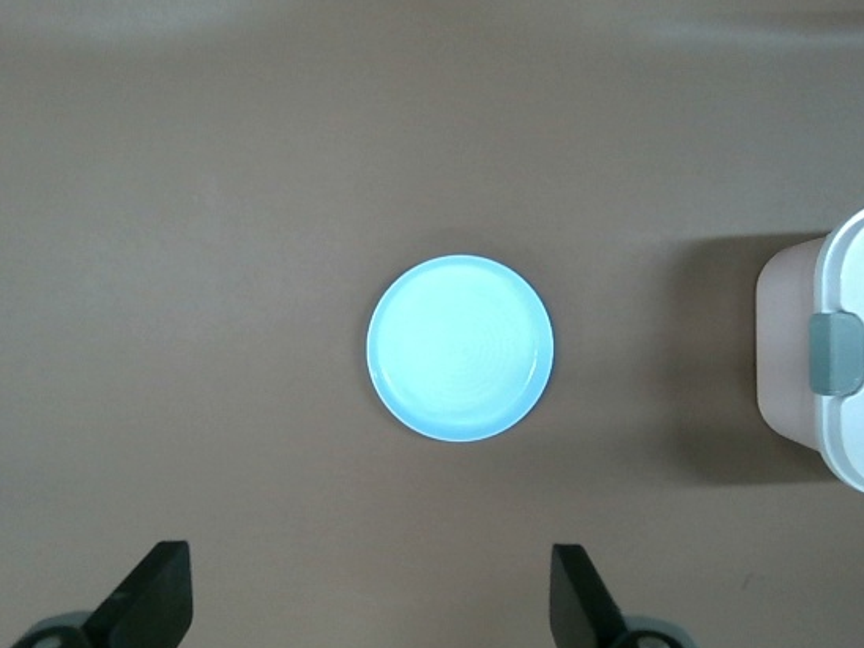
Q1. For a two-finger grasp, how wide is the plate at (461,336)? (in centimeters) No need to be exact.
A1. 18 centimetres

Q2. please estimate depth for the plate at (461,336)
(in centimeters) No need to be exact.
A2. 62 centimetres

